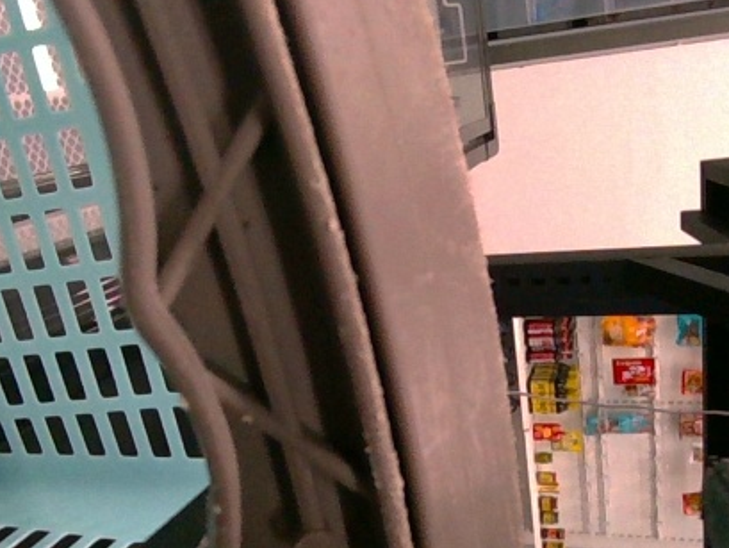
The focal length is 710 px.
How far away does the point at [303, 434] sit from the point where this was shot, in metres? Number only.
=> 0.070
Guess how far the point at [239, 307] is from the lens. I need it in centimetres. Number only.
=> 7.1
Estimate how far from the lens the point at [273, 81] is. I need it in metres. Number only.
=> 0.067
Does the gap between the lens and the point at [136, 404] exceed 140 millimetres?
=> yes
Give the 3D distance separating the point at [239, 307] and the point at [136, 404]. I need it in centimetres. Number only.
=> 23.9
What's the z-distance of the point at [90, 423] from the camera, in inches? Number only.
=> 11.9
